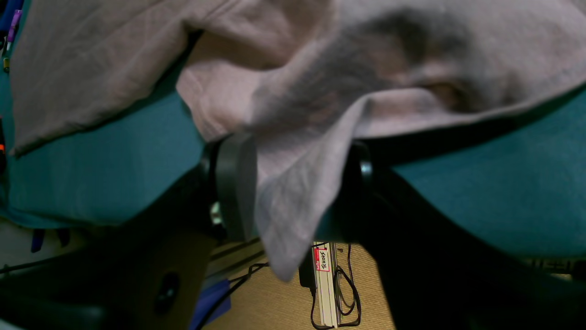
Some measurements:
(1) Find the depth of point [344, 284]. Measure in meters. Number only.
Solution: 0.848
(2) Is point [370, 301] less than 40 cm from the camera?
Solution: No.
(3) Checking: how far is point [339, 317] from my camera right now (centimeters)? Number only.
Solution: 83.0
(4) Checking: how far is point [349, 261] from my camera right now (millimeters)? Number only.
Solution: 840
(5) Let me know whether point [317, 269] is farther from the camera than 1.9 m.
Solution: No.
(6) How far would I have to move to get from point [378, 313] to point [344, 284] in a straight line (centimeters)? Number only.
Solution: 13.1
